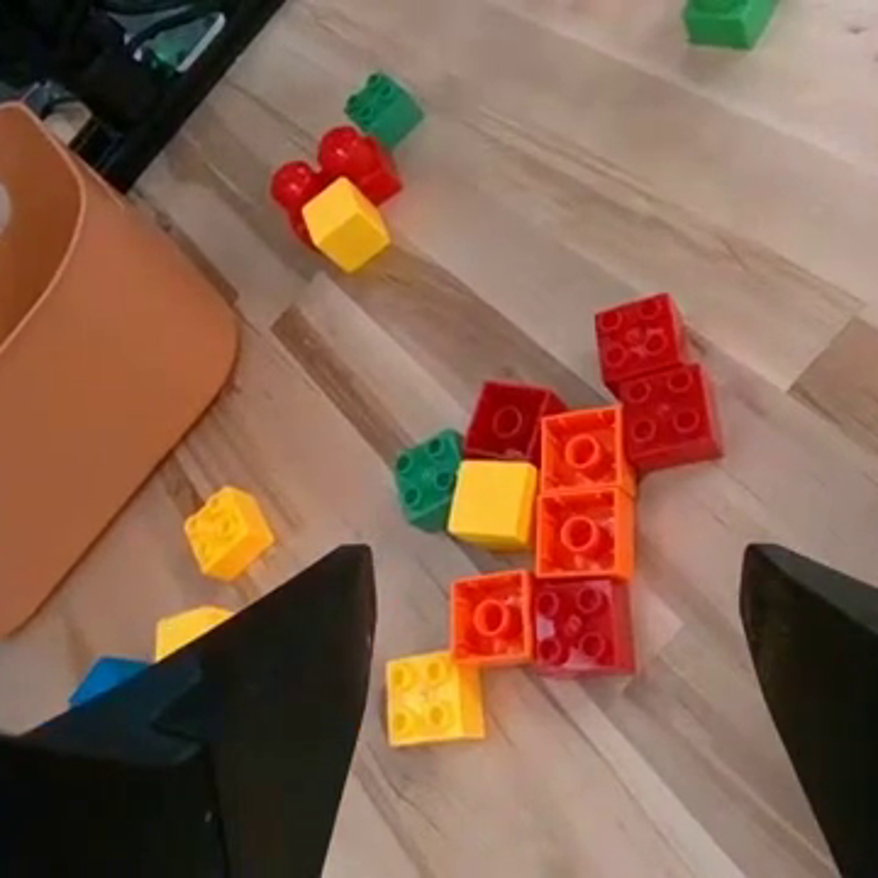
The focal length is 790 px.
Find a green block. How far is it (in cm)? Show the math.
Pixel: (384, 110)
Endpoints: (360, 87), (405, 132)
Apparent span = sqrt((405 - 360)**2 + (132 - 87)**2) = 64 px
Actual span ~ 3.5 cm
Distance from the camera = focal length * actual span / apparent span = 790 * 3.5 / 64 = 43.2 cm
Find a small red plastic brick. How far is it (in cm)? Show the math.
Pixel: (669, 410)
Endpoints: (659, 373), (677, 463)
Apparent span = sqrt((677 - 659)**2 + (463 - 373)**2) = 92 px
Actual span ~ 3.5 cm
Distance from the camera = focal length * actual span / apparent span = 790 * 3.5 / 92 = 30.1 cm
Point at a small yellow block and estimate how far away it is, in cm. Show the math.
Pixel: (432, 684)
Endpoints: (388, 701), (480, 693)
Apparent span = sqrt((480 - 388)**2 + (701 - 693)**2) = 92 px
Actual span ~ 3.6 cm
Distance from the camera = focal length * actual span / apparent span = 790 * 3.6 / 92 = 30.9 cm
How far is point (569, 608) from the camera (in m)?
0.284
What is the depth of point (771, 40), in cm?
35.2
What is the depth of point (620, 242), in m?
0.352
